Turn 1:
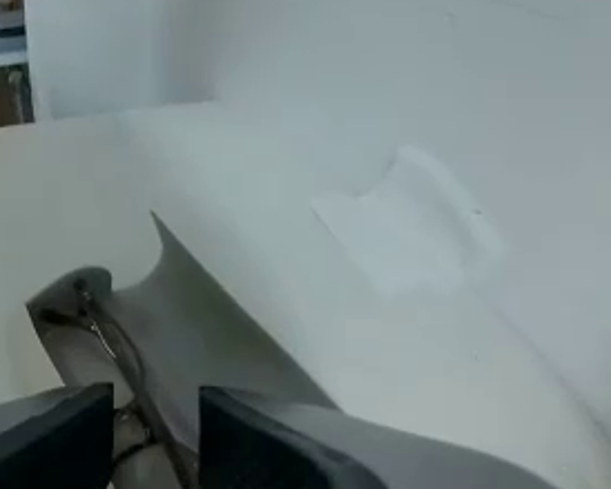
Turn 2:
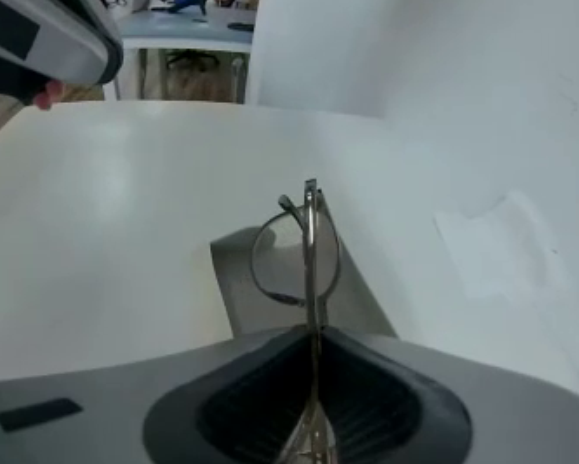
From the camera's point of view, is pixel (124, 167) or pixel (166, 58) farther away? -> pixel (166, 58)
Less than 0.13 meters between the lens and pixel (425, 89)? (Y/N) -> N
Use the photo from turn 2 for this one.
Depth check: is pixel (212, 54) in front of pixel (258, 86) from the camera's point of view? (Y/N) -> N
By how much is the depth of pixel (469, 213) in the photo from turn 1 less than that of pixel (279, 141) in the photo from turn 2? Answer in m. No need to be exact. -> 0.05 meters
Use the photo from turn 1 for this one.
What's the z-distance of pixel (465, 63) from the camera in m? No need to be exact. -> 0.24 meters
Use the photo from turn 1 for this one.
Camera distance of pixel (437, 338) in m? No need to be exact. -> 0.24 meters
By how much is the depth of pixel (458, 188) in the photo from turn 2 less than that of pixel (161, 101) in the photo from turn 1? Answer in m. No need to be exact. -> 0.24 meters
